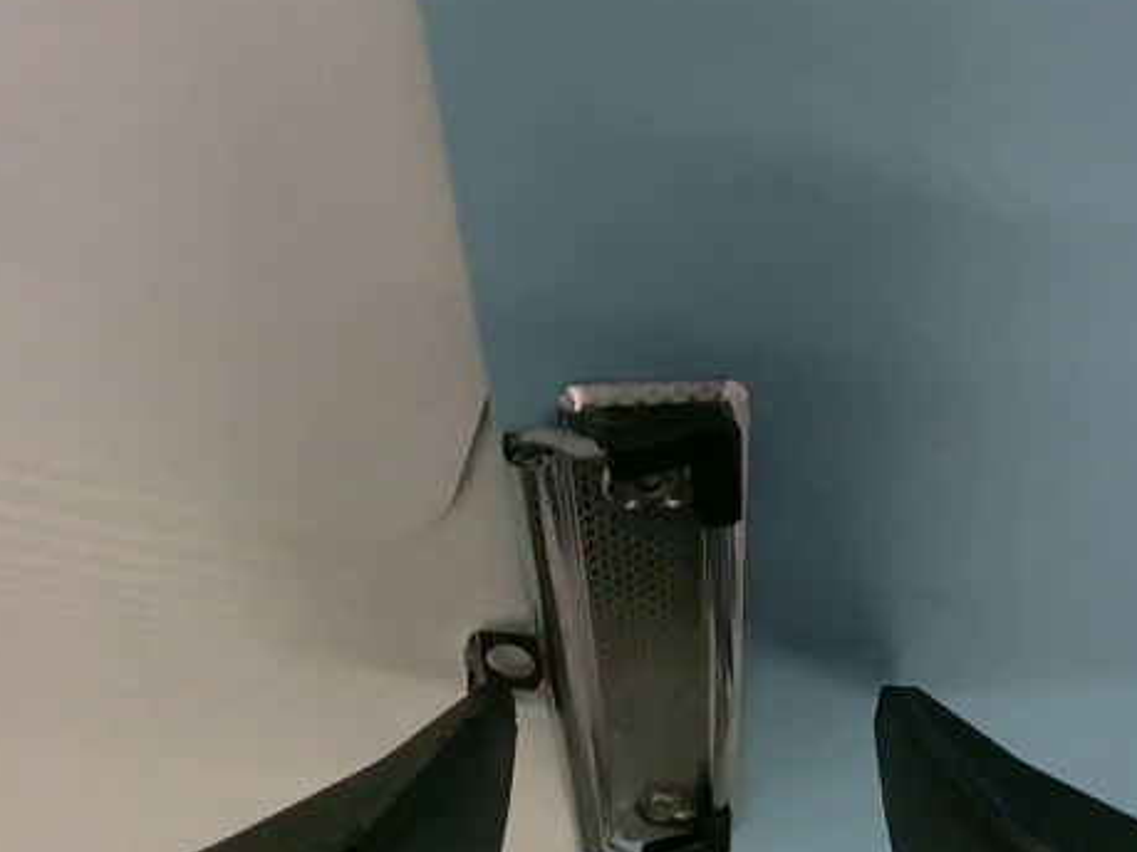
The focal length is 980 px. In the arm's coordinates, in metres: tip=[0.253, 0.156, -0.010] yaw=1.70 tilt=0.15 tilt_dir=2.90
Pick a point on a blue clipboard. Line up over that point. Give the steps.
Blue clipboard: at (1091, 338)
Spot straight below the gripper: (692, 719)
Error right in the image ≈ 0.048 m
Error up in the image ≈ 0.060 m
Image right, in the arm's axes = (cos(yaw), sin(yaw)) = (cos(1.70), sin(1.70)) = (-0.129, 0.992)
Image up, in the arm's axes = (-sin(yaw), cos(yaw)) = (-0.992, -0.129)
Move = error right · image right + error up · image up = 0.048 · (-0.129, 0.992) + 0.060 · (-0.992, -0.129) = (-0.066, 0.040) m
New position = tip + move = (0.253, 0.156) + (-0.066, 0.040) = (0.187, 0.196) m
Length of the move = √((-0.066)² + 0.040²) = 0.077 m
Lined up to begin with (within 0.02 m)? 0.077 ≥ 0.02, so no
